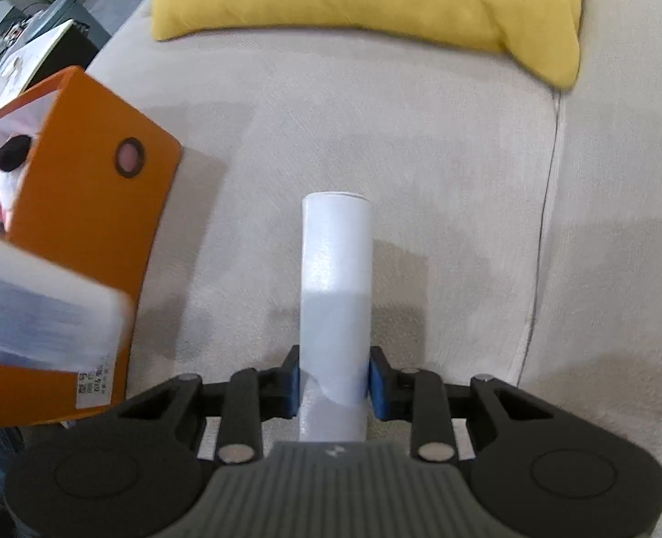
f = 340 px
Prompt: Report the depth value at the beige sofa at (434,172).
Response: About 21.4 centimeters.

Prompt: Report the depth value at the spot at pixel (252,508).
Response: About 4.2 centimeters.

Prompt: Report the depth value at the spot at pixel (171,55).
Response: About 31.0 centimeters.

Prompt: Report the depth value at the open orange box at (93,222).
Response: About 17.1 centimeters.

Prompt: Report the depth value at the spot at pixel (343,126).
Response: About 23.7 centimeters.

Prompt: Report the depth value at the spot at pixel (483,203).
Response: About 20.0 centimeters.

